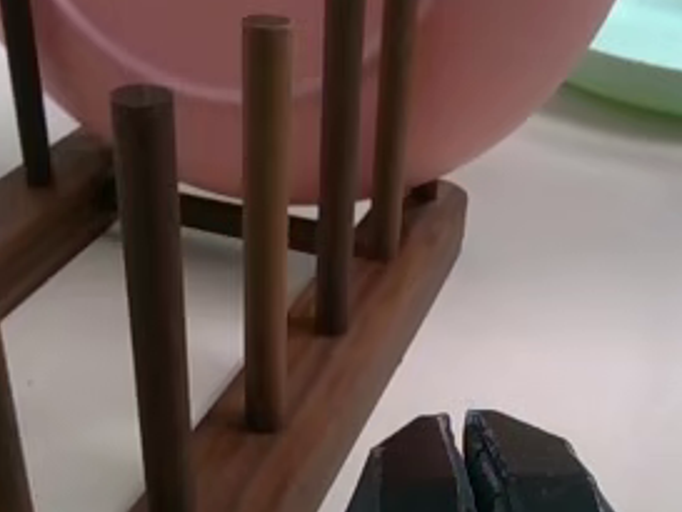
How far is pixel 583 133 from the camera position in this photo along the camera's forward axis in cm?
38.8

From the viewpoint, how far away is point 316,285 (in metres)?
0.226

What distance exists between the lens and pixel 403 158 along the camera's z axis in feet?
0.807

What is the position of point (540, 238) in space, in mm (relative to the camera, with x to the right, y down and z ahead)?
(62, -5, 309)

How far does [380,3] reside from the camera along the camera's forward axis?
236mm

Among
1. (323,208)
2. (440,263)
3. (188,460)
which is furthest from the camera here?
(440,263)

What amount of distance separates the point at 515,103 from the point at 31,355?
13.6 centimetres

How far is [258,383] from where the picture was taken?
19.0 cm

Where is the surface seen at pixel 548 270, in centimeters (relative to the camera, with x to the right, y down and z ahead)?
(6.1, 0.5, 29.2)

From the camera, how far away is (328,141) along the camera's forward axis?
208 mm

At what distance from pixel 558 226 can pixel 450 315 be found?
0.068 meters

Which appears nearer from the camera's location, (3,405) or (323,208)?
(3,405)

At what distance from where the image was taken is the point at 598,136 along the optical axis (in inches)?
15.21

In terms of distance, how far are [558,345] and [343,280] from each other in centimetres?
6.9

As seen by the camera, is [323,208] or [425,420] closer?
[425,420]

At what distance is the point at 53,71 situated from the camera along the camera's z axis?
0.279m

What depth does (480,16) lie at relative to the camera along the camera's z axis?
0.767 feet

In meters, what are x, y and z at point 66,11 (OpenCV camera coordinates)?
(-0.072, -0.064, 0.268)

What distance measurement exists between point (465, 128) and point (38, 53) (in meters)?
0.118

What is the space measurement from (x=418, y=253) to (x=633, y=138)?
160 mm

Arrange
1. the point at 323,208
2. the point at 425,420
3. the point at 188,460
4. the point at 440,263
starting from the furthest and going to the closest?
the point at 440,263
the point at 323,208
the point at 188,460
the point at 425,420

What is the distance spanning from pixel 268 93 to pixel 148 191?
3.8 centimetres

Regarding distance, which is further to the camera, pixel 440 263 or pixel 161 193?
pixel 440 263
